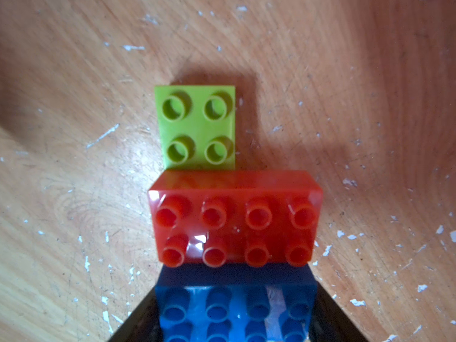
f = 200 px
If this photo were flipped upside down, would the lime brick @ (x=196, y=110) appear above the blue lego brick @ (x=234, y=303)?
no
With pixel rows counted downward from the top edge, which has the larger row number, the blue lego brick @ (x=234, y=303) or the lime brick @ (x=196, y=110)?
the blue lego brick
